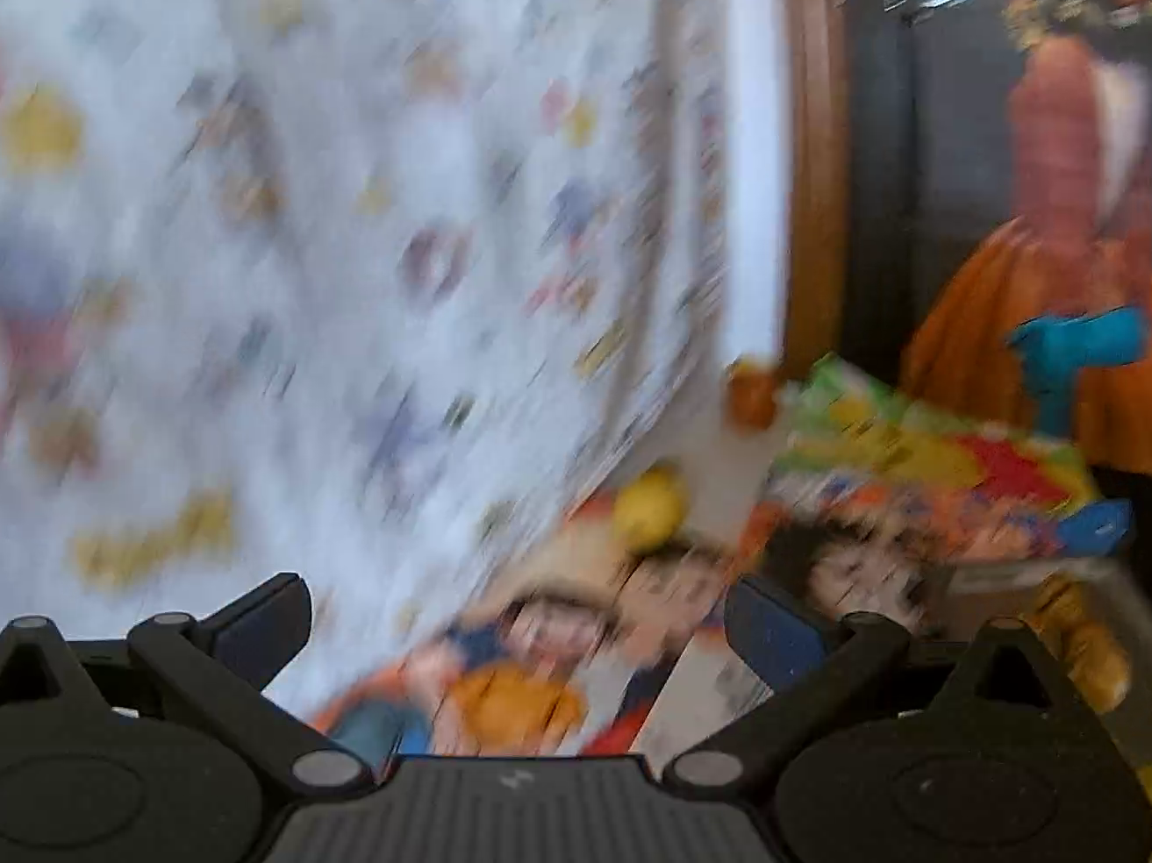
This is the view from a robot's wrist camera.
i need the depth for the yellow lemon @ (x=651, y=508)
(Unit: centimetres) 47.1 centimetres
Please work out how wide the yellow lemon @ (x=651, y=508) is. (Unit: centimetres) 6.2 centimetres
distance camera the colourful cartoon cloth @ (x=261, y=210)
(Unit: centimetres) 22.3 centimetres
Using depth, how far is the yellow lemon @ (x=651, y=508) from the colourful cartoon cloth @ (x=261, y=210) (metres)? 0.346 metres
